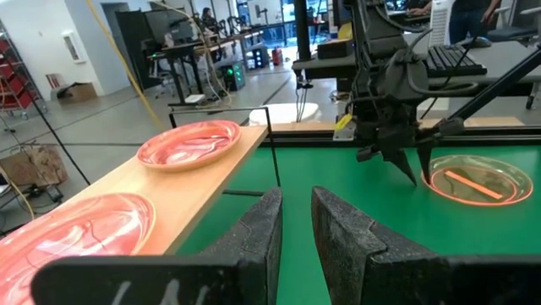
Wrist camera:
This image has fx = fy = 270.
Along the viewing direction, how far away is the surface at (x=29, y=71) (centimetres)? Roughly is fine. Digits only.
510
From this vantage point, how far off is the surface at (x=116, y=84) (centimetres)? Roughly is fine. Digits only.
558
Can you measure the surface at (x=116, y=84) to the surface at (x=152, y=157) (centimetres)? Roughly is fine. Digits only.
618
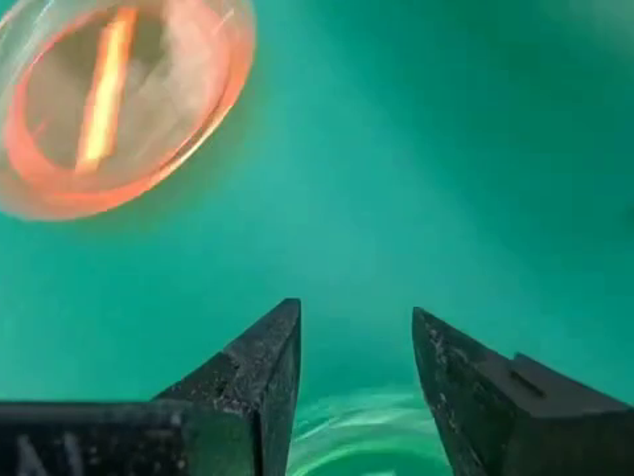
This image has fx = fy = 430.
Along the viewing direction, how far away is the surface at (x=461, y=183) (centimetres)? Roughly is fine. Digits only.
17
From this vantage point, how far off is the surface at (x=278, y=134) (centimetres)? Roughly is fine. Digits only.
19
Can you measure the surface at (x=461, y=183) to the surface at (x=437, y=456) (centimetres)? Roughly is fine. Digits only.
10
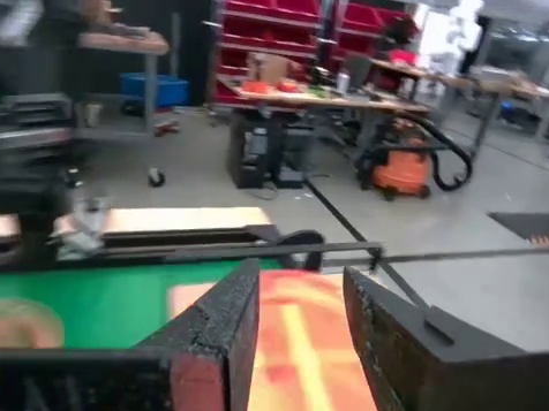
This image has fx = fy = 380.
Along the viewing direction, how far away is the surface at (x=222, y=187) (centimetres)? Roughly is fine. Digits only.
278
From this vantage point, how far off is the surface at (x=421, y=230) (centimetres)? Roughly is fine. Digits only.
265
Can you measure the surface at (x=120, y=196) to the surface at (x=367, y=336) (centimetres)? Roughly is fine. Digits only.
255
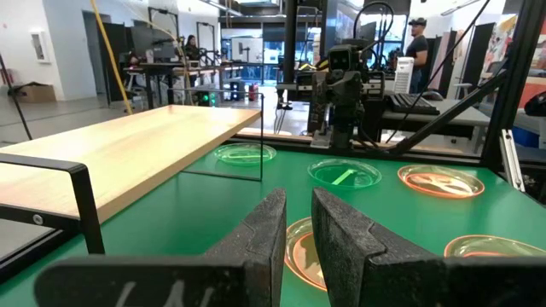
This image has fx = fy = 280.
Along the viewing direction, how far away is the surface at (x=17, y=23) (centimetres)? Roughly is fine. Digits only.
462
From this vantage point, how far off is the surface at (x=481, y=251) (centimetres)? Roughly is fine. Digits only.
37
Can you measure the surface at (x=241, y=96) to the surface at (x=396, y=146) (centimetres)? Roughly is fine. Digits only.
405
